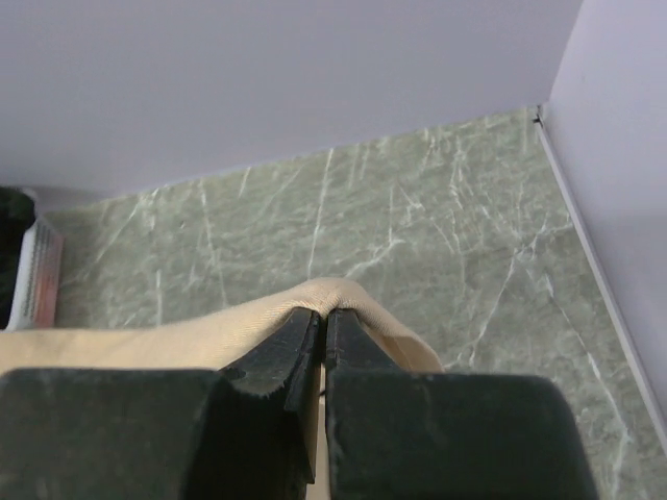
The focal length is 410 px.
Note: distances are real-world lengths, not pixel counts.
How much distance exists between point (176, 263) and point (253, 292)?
0.499 feet

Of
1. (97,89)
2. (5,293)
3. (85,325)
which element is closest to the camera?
(97,89)

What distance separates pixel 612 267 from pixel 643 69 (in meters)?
0.250

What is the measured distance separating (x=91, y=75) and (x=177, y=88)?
106 mm

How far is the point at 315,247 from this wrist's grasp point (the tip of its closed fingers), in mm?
488

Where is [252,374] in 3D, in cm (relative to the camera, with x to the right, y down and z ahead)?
(-1.6, 2.3, 7.5)

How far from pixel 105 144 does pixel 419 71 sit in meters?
0.495

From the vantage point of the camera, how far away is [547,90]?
2.087ft

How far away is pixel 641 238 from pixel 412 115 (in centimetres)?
36.2

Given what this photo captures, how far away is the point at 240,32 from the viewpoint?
1.634ft

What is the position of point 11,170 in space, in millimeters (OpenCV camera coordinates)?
(-547, -129, 671)

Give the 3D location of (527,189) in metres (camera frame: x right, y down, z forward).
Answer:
(0.276, -0.087, 0.605)

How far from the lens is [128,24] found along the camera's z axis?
1.549 ft

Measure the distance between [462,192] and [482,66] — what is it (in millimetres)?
181

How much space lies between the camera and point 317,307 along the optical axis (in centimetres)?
12.3

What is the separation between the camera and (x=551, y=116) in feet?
2.132

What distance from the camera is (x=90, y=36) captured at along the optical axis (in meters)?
0.480

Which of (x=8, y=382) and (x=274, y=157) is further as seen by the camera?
(x=274, y=157)

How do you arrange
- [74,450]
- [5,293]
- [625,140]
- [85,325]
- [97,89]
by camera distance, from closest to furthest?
[74,450] < [625,140] < [97,89] < [5,293] < [85,325]

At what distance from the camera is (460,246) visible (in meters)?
0.591

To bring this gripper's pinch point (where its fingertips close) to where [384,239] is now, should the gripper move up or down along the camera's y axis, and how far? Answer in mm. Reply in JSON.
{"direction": "up", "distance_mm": 32}

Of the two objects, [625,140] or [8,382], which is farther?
[625,140]

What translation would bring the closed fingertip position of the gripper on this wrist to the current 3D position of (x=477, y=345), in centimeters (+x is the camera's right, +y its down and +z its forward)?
(18.3, 10.9, 38.3)

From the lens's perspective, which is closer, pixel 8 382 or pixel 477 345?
pixel 8 382

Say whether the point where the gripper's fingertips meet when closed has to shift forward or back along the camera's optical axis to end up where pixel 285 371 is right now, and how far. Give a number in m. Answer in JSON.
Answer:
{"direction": "back", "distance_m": 0.073}

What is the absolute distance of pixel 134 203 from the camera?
742 mm

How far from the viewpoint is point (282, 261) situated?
0.636 metres
